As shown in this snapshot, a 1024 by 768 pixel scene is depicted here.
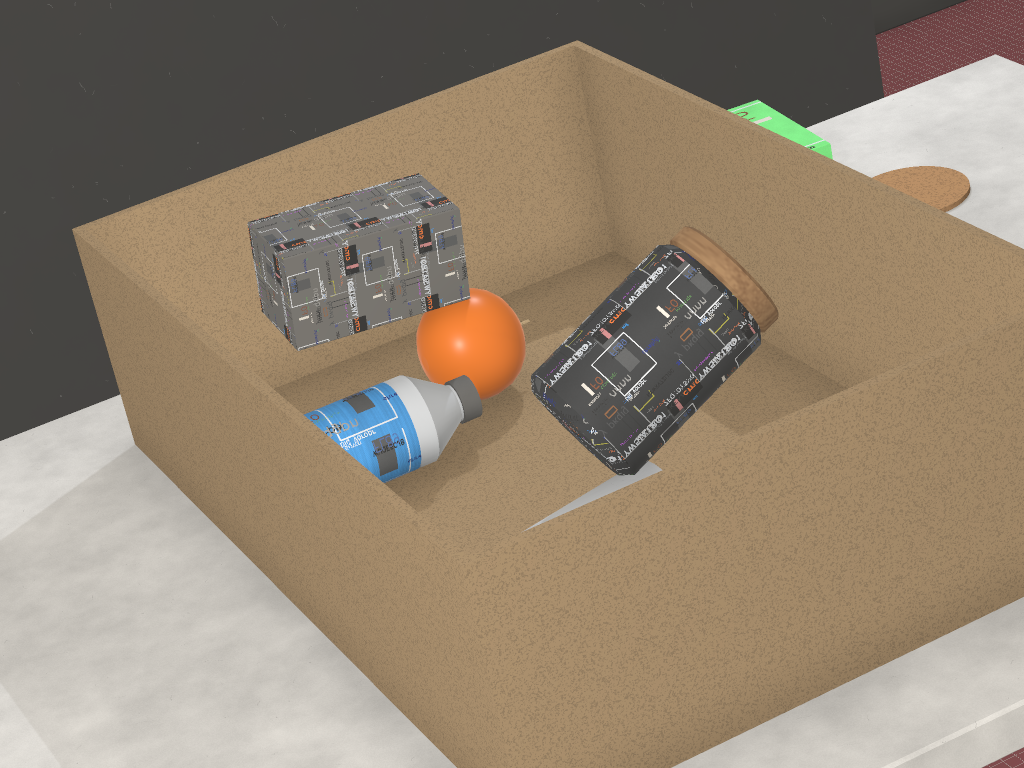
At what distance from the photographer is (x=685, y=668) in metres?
1.452

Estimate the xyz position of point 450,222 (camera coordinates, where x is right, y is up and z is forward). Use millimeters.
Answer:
(-41, 108, 1821)

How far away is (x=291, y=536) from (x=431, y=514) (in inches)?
5.59

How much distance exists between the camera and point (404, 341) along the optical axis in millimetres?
1992

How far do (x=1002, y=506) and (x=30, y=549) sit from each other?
0.672 m

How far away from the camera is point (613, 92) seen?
195.4cm

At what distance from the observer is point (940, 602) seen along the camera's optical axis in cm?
152.1

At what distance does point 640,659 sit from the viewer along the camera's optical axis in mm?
1436

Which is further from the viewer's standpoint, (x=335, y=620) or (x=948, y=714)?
(x=335, y=620)

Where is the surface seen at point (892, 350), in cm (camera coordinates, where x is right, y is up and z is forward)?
(24.0, 2.1, 172.5)

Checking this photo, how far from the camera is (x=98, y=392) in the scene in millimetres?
2234

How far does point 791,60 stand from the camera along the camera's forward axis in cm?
242.7

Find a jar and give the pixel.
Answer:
(655, 350)

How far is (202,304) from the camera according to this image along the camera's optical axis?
6.285 ft

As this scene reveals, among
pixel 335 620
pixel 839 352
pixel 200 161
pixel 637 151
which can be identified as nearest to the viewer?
pixel 335 620

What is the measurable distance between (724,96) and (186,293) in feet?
2.224

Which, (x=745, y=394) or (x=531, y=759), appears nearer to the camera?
(x=531, y=759)

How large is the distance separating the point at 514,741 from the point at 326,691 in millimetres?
218
